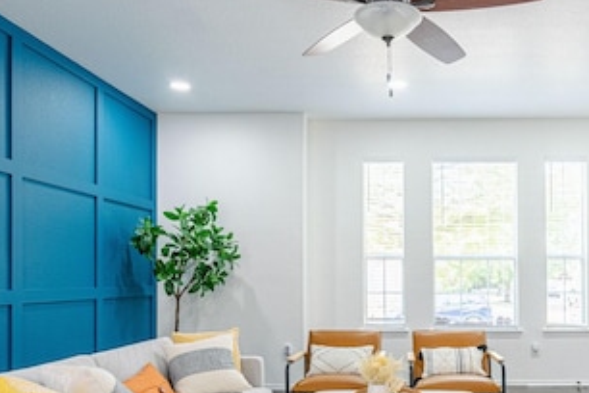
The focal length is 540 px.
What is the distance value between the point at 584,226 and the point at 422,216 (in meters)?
1.79

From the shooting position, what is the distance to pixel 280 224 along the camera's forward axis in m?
5.72

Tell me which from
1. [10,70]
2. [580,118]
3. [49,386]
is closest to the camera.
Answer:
[49,386]

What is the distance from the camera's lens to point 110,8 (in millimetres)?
3918

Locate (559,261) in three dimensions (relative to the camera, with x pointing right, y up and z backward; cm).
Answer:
(289, -69, -546)

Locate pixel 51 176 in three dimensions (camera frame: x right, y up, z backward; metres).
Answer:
(-1.72, 0.11, -4.53)

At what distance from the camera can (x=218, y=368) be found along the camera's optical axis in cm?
367

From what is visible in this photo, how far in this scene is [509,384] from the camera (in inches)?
209

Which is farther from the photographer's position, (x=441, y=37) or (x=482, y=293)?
(x=482, y=293)

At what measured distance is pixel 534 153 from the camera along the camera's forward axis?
563 cm

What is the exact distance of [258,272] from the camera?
5.72m

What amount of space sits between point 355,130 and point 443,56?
297cm

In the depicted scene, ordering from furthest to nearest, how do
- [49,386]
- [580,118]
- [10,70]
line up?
1. [580,118]
2. [10,70]
3. [49,386]

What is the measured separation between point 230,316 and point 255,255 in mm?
682

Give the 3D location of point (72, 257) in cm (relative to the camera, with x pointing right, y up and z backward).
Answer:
(-169, -52, -472)

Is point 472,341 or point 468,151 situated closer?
point 472,341

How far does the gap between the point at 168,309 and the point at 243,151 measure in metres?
1.79

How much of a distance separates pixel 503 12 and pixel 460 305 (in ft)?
10.7

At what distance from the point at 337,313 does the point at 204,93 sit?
255 cm

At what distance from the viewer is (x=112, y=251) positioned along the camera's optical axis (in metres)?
5.26

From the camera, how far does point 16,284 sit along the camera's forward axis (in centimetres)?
407

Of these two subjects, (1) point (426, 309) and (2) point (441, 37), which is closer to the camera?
(2) point (441, 37)

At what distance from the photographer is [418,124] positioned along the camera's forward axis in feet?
19.4
